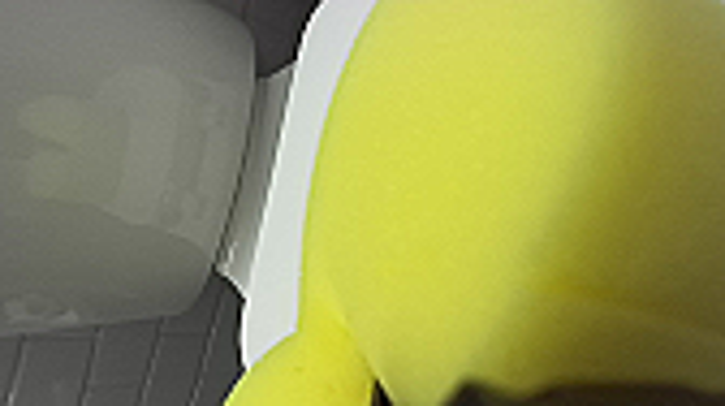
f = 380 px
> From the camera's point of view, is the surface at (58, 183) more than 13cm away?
yes
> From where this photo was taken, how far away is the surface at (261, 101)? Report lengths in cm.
approximately 40.5cm
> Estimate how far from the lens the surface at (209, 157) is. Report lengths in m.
approximately 0.371m
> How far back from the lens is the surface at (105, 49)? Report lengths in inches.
approximately 12.2in
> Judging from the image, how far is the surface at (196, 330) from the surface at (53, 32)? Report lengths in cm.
approximately 47.1cm
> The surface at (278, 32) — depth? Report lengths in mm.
approximately 570mm
